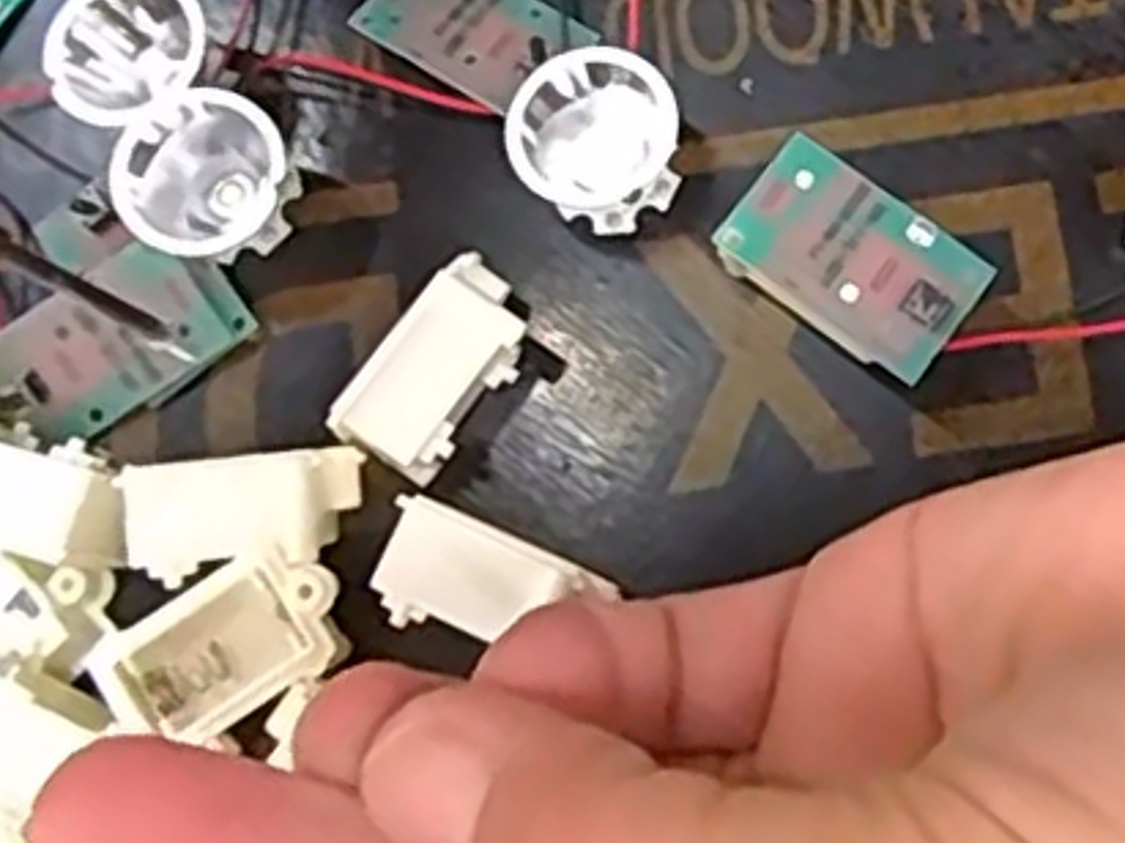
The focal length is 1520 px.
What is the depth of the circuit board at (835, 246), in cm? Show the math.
Opposite edges: (748, 187), (957, 333)
Actual span ≈ 3.3 cm
Span in the image = √((957 - 748)² + (333 - 187)²) = 255 px
Depth = focal length × actual span / span in the image = 1520 × 3.3 / 255 = 19.7 cm
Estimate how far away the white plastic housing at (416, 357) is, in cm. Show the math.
Opposite edges: (504, 280), (367, 455)
Actual span ≈ 3.0 cm
Span in the image = √((504 - 367)² + (455 - 280)²) = 222 px
Depth = focal length × actual span / span in the image = 1520 × 3.0 / 222 = 20.5 cm
